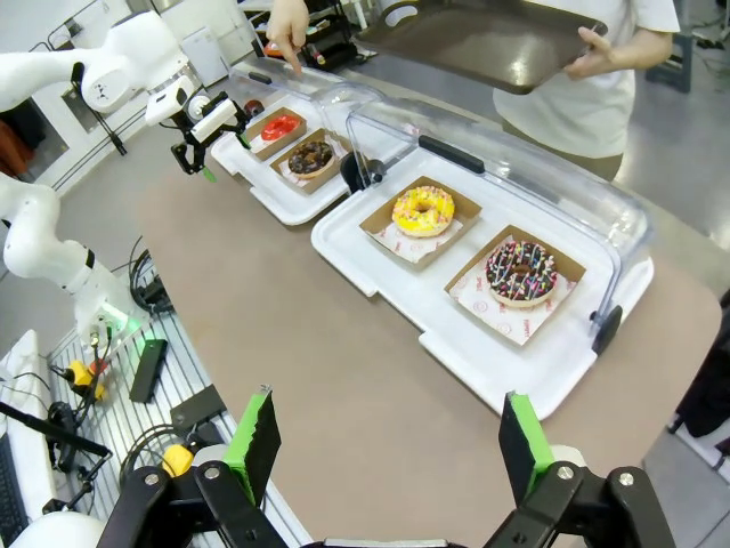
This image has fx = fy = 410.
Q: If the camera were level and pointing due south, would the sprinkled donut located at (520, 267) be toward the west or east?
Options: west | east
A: west
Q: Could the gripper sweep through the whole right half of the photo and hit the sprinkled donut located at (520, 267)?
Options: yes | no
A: yes
